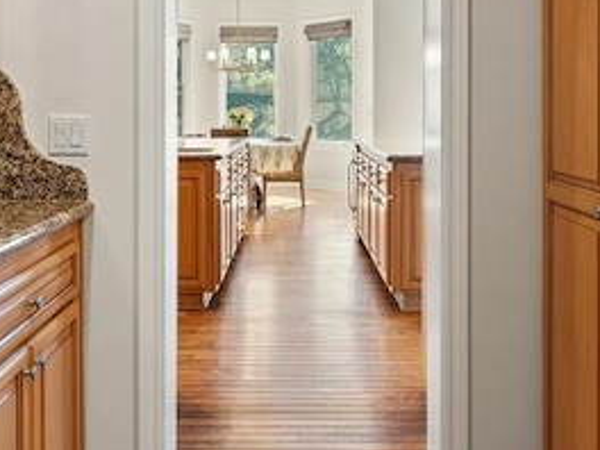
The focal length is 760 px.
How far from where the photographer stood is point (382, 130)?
8.41 m

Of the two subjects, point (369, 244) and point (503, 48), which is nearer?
point (503, 48)

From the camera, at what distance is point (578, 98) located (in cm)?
178

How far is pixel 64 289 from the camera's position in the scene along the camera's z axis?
77.6 inches

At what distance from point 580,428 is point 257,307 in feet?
8.81

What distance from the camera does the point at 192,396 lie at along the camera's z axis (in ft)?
10.1

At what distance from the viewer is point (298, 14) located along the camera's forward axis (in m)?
10.1

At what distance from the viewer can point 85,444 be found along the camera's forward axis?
2.19 metres

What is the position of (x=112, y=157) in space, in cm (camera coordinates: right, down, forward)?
(-52, -19, 210)

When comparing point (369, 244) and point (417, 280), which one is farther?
point (369, 244)

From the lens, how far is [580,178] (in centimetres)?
179

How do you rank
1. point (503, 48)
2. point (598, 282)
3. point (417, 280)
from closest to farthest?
point (598, 282) < point (503, 48) < point (417, 280)

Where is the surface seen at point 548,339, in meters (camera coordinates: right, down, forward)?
(0.66, 0.29, 2.07)

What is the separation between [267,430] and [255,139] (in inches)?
301

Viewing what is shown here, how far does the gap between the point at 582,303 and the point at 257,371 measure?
183cm

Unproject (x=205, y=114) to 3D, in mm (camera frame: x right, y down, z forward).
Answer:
(-1292, -1519, 10202)

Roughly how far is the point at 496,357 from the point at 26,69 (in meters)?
1.53

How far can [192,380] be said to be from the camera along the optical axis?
129 inches

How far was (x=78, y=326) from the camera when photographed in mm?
2095

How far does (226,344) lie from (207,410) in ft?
2.60

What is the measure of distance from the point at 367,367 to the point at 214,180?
1493 mm

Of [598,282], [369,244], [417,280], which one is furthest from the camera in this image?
[369,244]
